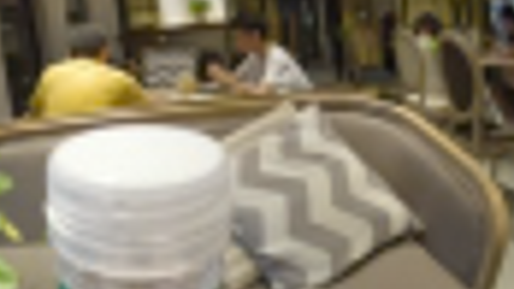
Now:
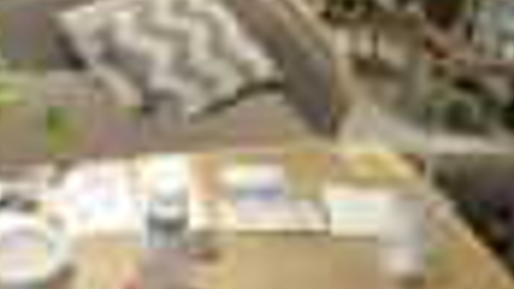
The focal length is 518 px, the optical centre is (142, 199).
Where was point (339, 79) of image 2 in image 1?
[493, 217]
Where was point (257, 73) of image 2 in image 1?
[391, 224]
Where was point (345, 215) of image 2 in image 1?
out of view
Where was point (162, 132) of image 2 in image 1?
out of view
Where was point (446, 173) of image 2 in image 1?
out of view
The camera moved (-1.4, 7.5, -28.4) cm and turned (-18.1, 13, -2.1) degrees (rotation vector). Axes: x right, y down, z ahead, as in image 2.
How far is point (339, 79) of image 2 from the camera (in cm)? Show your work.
In image 1: (493, 217)
Lens distortion: too large to triangulate
Depth ≈ 125.8 cm
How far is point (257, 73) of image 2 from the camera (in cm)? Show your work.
In image 1: (391, 224)
Lens distortion: too large to triangulate
Depth ≈ 144.3 cm
